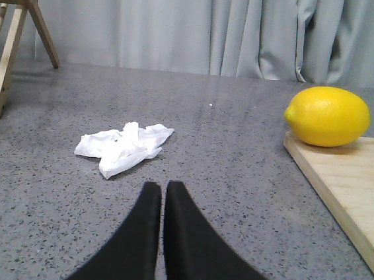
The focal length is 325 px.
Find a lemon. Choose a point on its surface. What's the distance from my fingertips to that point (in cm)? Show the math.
Where the fingertips would meet: pixel (163, 204), depth ≈ 11.6 cm
Lemon: pixel (328, 116), depth ≈ 32.6 cm
Forward = object depth - fingertip depth = 32.6 - 11.6 = 21.0 cm
Right of the fingertips ≈ 16.4 cm
Down from the fingertips ≈ -2.9 cm
Straight-line distance = sqrt(forward^2 + right^2 + down^2) = sqrt(21.0^2 + 16.4^2 + (-2.9)^2) = 26.8 cm
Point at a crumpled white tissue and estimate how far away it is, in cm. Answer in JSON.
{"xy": [122, 147], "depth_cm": 31.9}
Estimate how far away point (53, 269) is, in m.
0.204
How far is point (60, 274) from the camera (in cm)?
20.1
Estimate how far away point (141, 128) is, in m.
0.415
